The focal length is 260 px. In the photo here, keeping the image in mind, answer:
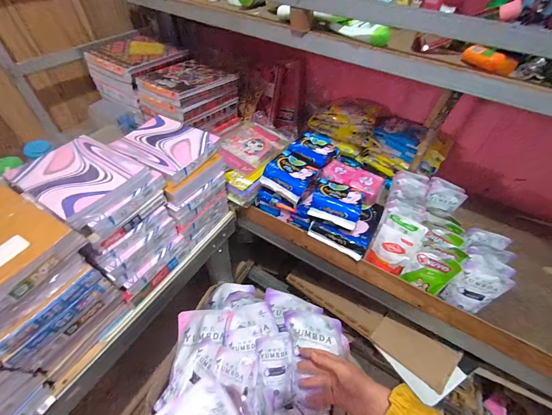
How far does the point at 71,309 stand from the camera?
1.443 ft

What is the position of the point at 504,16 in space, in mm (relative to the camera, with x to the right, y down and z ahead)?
(410, -343, 474)

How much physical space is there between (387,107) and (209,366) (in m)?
0.871

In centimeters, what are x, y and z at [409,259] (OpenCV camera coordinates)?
(30.9, 12.0, 61.1)

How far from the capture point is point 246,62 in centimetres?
86.5

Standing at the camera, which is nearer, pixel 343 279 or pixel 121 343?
pixel 343 279

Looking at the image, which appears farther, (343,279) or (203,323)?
(343,279)

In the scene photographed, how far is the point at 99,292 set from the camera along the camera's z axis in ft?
1.564

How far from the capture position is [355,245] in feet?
2.107

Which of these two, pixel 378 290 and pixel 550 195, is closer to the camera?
pixel 378 290

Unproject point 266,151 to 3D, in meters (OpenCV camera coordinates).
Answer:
(-0.031, -0.183, 0.864)

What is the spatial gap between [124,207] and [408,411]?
0.565 metres

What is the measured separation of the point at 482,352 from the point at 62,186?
0.958 meters

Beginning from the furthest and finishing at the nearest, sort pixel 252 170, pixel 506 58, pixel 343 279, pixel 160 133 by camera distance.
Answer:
pixel 252 170, pixel 343 279, pixel 160 133, pixel 506 58

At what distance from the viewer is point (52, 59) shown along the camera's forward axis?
0.758m

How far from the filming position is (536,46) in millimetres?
445

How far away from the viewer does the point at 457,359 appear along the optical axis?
0.662 meters

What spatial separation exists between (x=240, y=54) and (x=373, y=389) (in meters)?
0.932

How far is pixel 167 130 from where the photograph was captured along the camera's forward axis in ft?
2.180

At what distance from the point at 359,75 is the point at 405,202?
1.554ft

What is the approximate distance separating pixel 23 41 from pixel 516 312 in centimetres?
142.5

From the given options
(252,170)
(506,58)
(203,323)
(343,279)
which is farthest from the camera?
(252,170)

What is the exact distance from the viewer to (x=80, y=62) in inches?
32.03
